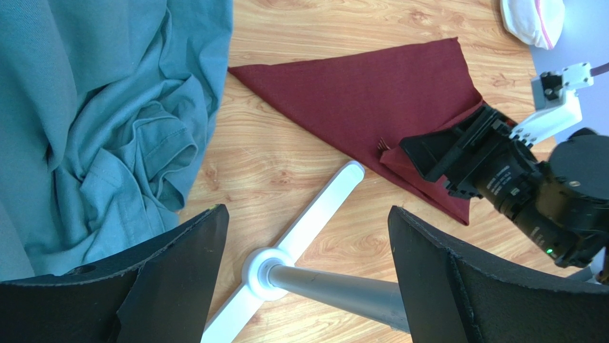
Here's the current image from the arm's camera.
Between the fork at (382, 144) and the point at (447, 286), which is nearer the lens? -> point at (447, 286)
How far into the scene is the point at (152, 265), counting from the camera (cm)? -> 8.0
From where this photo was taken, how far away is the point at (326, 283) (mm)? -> 228
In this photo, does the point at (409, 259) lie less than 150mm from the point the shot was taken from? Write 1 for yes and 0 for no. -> 1
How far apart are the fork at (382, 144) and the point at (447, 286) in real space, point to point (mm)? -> 414
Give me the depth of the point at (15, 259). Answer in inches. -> 7.0
